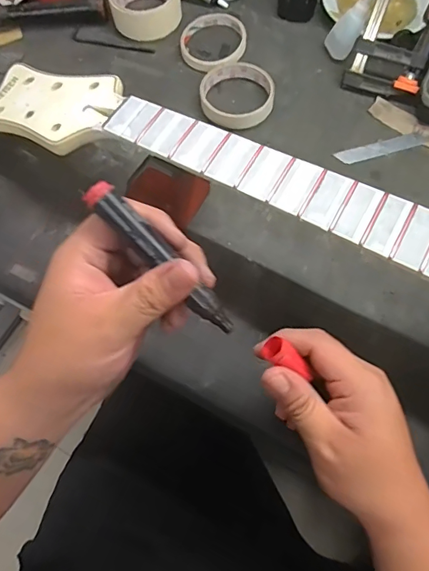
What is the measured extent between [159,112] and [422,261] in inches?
9.54

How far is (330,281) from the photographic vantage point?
42.8 centimetres

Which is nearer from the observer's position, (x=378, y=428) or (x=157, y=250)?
(x=157, y=250)

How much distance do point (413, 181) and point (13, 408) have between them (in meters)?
0.421

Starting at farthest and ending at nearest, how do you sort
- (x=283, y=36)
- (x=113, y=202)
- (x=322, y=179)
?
(x=283, y=36), (x=322, y=179), (x=113, y=202)

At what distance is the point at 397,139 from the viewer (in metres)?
0.484

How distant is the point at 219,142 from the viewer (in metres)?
0.359

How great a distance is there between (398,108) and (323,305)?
247 mm

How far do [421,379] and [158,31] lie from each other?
1.633 feet

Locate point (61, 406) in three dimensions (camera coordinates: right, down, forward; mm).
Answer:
(-93, 74, 277)

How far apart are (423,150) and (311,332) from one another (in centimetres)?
28.6

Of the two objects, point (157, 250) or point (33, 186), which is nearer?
point (157, 250)

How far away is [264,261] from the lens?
0.434 m

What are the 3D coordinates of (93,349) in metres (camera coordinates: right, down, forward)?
(-0.068, 0.036, 0.256)

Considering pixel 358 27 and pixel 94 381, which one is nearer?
pixel 94 381

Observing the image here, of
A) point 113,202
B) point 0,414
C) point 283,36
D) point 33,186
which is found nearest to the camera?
point 113,202

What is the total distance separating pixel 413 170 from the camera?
1.532ft

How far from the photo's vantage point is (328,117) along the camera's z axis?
0.503 m

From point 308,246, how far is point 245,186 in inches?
4.64

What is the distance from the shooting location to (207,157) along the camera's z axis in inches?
13.91

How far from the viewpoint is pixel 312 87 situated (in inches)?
20.38

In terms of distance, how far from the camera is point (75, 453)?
0.575m

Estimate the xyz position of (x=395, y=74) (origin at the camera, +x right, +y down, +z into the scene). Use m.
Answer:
(0.204, -0.237, 0.497)
